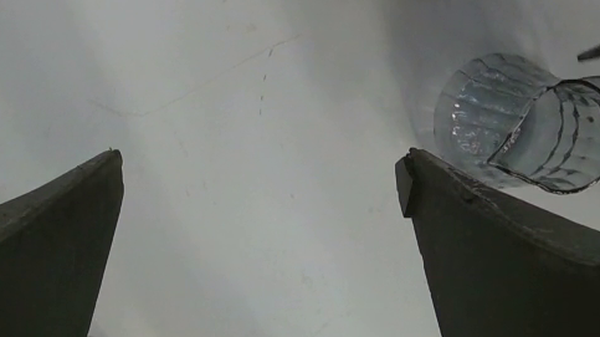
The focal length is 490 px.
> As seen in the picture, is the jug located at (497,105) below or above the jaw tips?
The jug located at (497,105) appears above the jaw tips in the picture.
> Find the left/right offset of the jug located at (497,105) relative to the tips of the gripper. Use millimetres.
My estimate is 175 millimeters to the right.
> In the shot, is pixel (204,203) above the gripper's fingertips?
No.
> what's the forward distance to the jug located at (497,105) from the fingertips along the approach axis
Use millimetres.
Approximately 148 millimeters.
